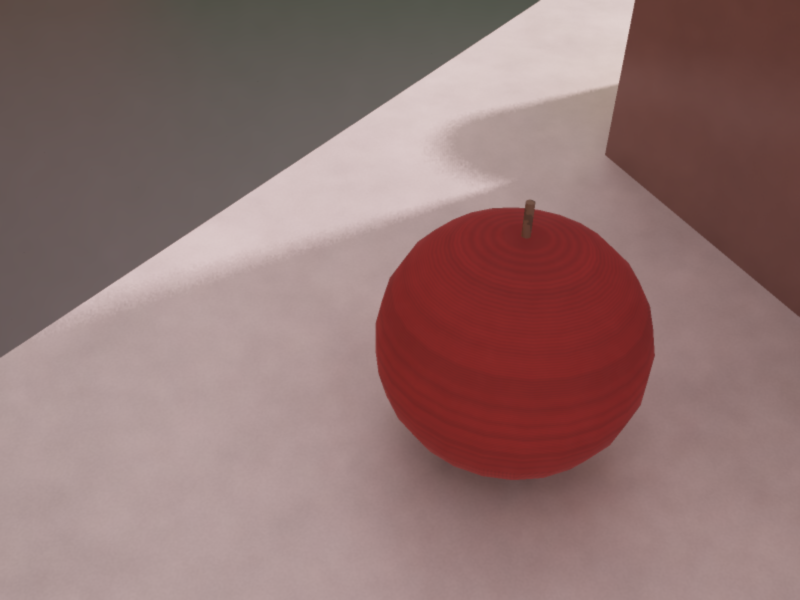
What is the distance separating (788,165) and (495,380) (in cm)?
16.6

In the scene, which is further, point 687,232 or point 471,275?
point 687,232

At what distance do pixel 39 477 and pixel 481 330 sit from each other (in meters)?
0.14

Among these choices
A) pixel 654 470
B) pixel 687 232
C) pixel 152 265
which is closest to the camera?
pixel 654 470

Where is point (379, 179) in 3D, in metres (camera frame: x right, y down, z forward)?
(-0.010, -0.056, 0.381)

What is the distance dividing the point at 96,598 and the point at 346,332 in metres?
0.12

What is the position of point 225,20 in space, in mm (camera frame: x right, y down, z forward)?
(-652, -1045, 3066)

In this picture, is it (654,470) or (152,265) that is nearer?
(654,470)

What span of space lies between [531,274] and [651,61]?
7.71 inches

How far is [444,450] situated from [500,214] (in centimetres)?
6.6

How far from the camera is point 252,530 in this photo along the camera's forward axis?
0.744ft

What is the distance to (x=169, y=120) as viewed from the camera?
240.1 cm

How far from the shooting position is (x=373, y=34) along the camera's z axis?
2.98 meters

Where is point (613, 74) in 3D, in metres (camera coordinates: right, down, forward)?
(0.126, -0.133, 0.483)

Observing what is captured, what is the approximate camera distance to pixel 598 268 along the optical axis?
0.21 meters

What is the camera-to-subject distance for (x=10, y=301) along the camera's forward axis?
1.72 metres

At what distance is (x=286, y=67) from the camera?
2.73 metres

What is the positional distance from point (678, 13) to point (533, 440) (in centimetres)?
21.4

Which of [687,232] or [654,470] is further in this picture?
[687,232]

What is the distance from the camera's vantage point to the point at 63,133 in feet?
7.62

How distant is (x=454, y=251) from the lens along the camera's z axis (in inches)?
8.42

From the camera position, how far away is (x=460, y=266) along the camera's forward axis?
0.21m

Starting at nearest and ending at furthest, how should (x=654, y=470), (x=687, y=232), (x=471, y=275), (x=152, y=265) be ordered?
(x=471, y=275)
(x=654, y=470)
(x=152, y=265)
(x=687, y=232)
